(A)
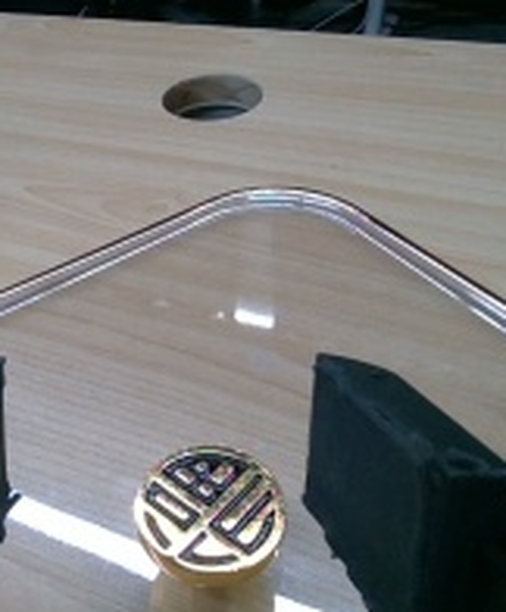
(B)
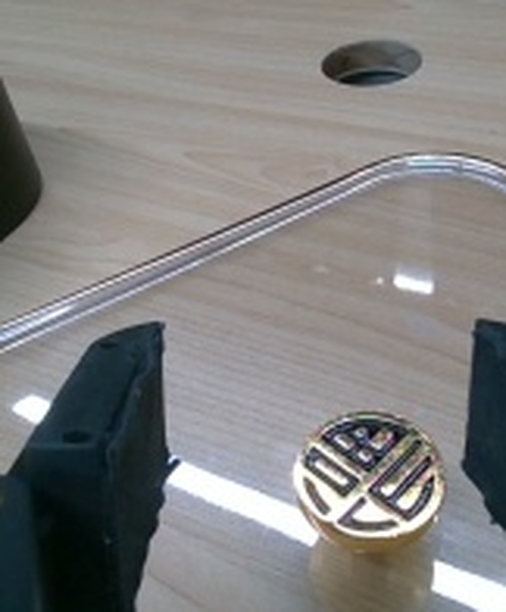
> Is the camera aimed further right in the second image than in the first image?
no
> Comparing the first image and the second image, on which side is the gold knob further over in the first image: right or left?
left
